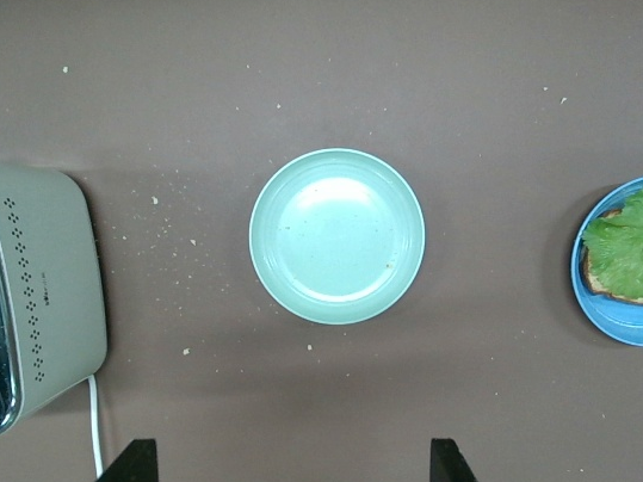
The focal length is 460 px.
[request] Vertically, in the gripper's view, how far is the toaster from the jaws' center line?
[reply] up 0.1cm
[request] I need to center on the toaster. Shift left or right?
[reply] left
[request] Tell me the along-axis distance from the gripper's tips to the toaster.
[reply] approximately 22.9cm
